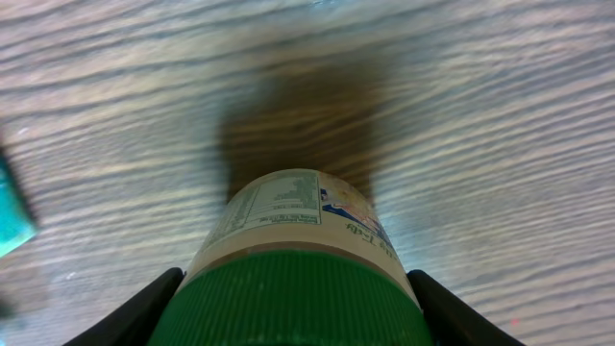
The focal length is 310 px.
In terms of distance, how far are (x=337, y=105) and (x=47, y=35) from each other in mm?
105

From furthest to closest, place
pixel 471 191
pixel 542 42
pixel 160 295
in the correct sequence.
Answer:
1. pixel 471 191
2. pixel 542 42
3. pixel 160 295

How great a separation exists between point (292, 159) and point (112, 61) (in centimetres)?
7.4

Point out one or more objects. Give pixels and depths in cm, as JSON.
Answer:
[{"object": "ribbed green screw lid", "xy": [293, 289], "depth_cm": 6.0}, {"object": "jar", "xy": [289, 206], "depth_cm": 8.9}]

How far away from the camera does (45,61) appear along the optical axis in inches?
4.37

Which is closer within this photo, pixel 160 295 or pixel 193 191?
pixel 160 295

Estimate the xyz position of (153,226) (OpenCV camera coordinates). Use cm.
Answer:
(-6.7, 2.4, 13.7)

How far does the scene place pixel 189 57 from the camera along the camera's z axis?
0.11 m

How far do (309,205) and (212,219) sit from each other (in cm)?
6.2

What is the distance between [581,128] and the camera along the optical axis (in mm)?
115

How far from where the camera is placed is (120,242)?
14.0 centimetres

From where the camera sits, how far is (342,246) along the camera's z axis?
0.07 m

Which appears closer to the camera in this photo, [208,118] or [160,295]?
[160,295]

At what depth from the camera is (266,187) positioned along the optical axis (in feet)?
0.35

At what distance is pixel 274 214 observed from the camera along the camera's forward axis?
8.5 cm

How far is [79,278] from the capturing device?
0.489 ft

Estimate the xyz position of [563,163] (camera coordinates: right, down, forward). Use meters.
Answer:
(0.101, -0.003, 0.121)

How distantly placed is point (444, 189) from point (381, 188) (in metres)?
0.03
